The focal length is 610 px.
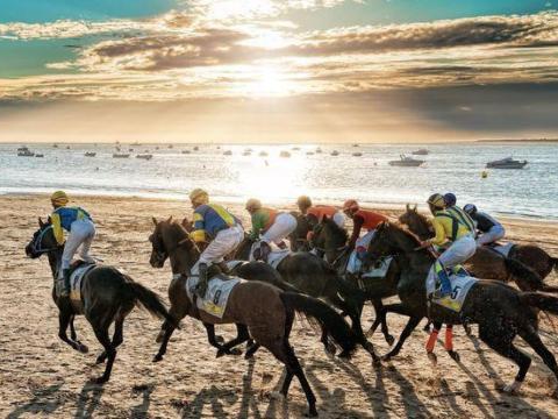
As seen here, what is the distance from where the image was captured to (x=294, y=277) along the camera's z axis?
11317 millimetres

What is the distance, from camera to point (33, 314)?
1241 cm

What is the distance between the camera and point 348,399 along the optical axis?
844 cm

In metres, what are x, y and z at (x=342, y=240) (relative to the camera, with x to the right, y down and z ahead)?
(1.29, 0.63, 12.31)

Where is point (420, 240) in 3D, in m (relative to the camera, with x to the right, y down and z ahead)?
(2.37, 0.52, 10.16)

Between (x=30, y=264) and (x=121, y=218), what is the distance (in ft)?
38.6

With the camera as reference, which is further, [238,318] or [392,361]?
[392,361]

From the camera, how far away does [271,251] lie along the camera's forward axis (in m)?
11.9

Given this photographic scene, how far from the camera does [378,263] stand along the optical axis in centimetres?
1076

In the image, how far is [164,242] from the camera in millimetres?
9364

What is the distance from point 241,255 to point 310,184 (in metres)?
67.0

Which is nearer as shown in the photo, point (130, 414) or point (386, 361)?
point (130, 414)

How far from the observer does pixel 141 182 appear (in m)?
70.2

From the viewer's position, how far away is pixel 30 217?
29013 millimetres

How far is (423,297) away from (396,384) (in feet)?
4.76

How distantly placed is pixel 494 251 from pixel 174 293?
654 cm

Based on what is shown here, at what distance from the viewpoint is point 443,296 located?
9.06 m

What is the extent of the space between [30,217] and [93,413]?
23253mm

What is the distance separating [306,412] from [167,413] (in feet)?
5.89

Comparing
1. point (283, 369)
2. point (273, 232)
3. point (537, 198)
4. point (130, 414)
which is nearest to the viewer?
point (130, 414)

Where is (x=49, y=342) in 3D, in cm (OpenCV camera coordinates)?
(-401, 233, 1069)

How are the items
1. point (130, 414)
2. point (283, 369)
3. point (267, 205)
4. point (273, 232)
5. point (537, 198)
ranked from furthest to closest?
point (537, 198) > point (267, 205) > point (273, 232) > point (283, 369) > point (130, 414)

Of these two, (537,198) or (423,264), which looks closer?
(423,264)
